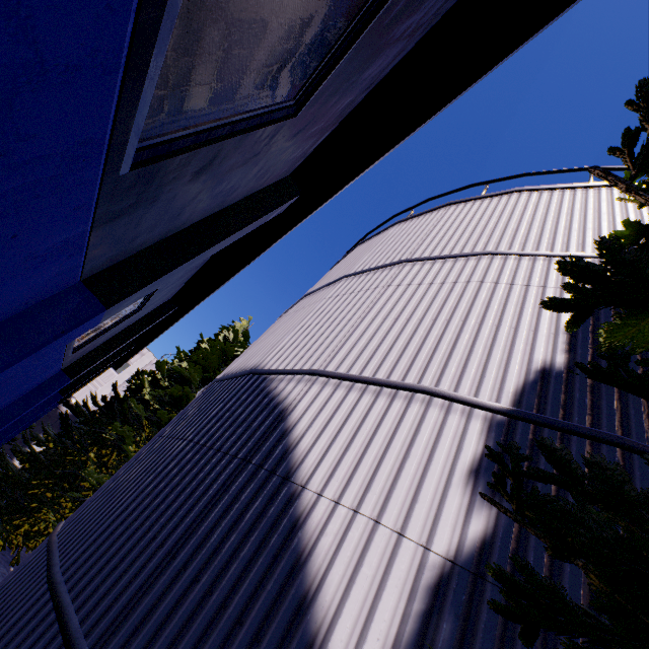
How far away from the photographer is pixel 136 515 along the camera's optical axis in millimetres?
3523

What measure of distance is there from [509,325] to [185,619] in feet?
13.4

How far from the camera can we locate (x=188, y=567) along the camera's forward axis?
265 centimetres

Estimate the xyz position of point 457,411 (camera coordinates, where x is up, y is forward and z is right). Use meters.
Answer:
(-0.81, 3.04, 1.25)

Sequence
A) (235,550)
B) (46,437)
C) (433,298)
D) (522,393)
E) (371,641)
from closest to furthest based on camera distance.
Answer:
(371,641), (235,550), (522,393), (433,298), (46,437)

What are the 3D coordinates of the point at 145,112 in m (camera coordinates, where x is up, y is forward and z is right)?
(1.47, 2.25, -1.24)

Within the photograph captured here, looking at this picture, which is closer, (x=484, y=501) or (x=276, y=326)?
(x=484, y=501)

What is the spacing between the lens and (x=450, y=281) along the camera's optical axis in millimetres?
4941

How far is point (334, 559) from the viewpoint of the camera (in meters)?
2.32

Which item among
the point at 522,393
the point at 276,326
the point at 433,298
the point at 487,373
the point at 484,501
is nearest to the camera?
the point at 484,501

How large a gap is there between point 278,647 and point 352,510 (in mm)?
918

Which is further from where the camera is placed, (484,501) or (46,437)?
(46,437)

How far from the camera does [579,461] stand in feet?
8.05

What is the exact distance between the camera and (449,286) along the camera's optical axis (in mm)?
4832

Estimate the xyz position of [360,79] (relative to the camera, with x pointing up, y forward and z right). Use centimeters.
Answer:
(360, 477, 53)

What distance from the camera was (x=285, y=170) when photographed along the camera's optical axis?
6.95 m

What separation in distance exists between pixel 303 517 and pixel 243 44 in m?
3.80

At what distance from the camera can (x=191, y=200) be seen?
457cm

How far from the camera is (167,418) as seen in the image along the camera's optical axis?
1544 cm

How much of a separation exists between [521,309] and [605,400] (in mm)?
1439

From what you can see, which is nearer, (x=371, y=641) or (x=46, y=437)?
(x=371, y=641)

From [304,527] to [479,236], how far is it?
216 inches

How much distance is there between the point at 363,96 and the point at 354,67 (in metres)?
1.79
